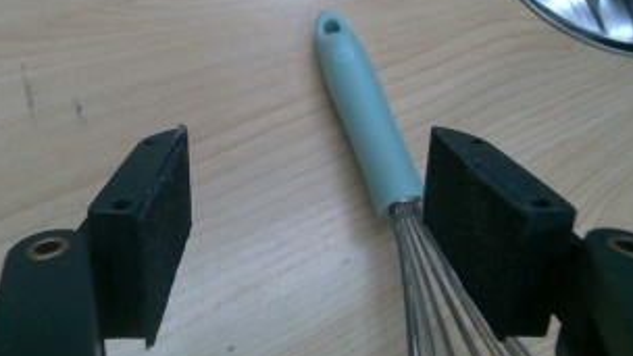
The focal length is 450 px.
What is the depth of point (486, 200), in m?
0.08
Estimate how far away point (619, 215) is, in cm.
21.8
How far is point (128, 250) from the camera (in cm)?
7.1
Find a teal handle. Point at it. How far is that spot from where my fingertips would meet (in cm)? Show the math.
Where the fingertips would meet: pixel (301, 165), depth ≈ 11.4 cm
Teal handle: pixel (348, 73), depth ≈ 22.1 cm
Ahead = object depth - fingertip depth = 22.1 - 11.4 = 10.7 cm
Right of the fingertips ≈ 3.2 cm
Down from the fingertips ≈ -3.8 cm
Total distance = √(ahead² + right² + down²) = √(10.7² + 3.2² + (-3.8)²) = 11.8 cm
